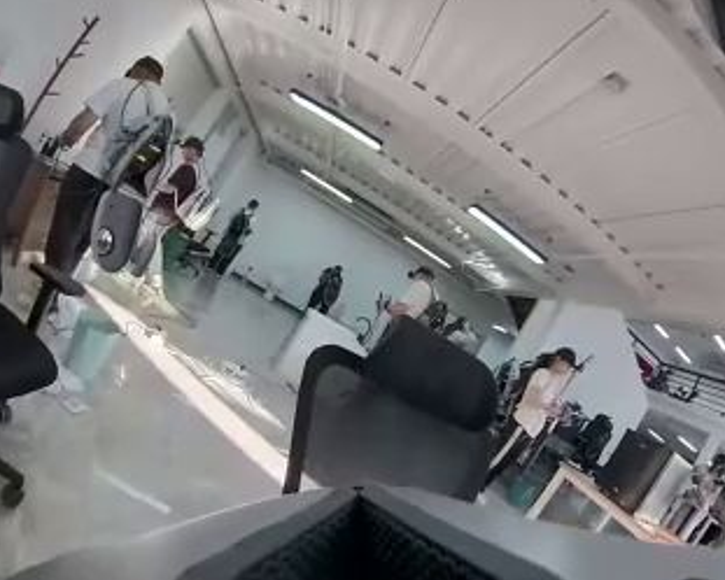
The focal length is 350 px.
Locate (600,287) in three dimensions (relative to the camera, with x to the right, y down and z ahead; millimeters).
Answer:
(3247, -72, 4319)

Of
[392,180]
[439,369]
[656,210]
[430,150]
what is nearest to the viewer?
[439,369]

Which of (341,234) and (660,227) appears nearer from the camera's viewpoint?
(660,227)

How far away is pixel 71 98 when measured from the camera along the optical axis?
2.094 meters

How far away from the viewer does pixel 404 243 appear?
531.3cm

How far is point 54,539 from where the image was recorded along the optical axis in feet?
2.213

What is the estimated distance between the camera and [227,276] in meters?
5.131

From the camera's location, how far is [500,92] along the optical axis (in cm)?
248.8

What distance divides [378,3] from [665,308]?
4152 mm

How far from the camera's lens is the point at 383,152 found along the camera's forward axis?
4828mm

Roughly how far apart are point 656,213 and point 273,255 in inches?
183.81

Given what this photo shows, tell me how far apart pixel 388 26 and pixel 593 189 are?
223.6cm

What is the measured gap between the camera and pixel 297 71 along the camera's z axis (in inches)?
146.50

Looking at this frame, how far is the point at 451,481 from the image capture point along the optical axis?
73.0cm

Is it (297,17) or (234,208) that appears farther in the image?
(234,208)

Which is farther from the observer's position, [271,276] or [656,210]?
[271,276]

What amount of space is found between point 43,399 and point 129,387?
530 mm

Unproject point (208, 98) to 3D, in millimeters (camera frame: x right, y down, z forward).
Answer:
(-2168, -2763, 4507)

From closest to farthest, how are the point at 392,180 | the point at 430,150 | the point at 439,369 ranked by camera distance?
1. the point at 439,369
2. the point at 430,150
3. the point at 392,180

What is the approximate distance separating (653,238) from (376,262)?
3.533 meters

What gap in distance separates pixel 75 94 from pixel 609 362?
692.2 cm

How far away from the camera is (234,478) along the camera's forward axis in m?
1.497

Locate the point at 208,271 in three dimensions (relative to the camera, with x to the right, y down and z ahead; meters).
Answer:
(-2.361, -0.308, 5.161)
